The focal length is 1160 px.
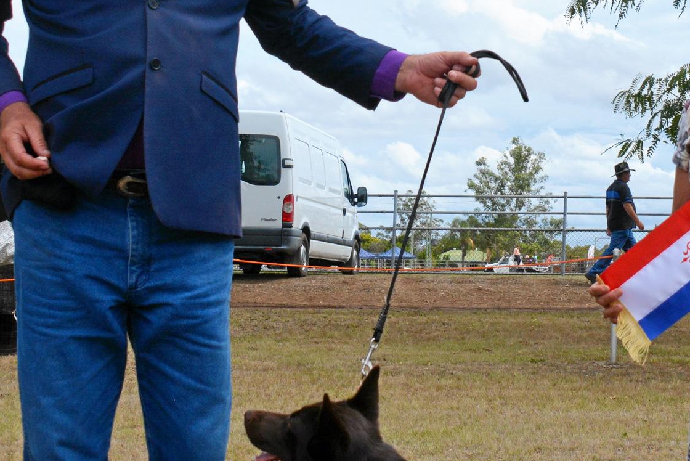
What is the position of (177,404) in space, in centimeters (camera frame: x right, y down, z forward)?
(-36, 38, 261)

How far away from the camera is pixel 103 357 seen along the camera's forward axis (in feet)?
8.58

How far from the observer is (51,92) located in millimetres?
2522

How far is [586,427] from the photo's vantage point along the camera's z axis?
7.02 metres

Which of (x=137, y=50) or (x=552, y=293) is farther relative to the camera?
(x=552, y=293)

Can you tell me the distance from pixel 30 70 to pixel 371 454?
1117 millimetres

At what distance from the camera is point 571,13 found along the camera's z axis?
11597 mm

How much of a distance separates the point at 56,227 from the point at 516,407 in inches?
226

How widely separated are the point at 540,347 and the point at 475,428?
486 centimetres

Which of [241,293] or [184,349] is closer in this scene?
[184,349]

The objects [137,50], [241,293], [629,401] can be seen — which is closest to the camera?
[137,50]

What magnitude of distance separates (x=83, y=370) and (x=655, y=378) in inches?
303

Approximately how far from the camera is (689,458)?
2630mm

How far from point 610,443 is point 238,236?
429cm

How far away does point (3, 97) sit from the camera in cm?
255

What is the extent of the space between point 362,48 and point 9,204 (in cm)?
91

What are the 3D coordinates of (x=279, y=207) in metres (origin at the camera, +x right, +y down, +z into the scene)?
(-1.02, -0.37, 18.50)

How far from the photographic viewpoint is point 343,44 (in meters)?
2.90

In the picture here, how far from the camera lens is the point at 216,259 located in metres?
2.67

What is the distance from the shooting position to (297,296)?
1636 cm

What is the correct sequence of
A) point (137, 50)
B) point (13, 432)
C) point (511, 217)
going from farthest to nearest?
point (511, 217) > point (13, 432) > point (137, 50)

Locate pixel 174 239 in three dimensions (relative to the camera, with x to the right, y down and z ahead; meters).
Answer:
(-0.37, 0.02, 2.59)

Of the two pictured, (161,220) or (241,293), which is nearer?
(161,220)
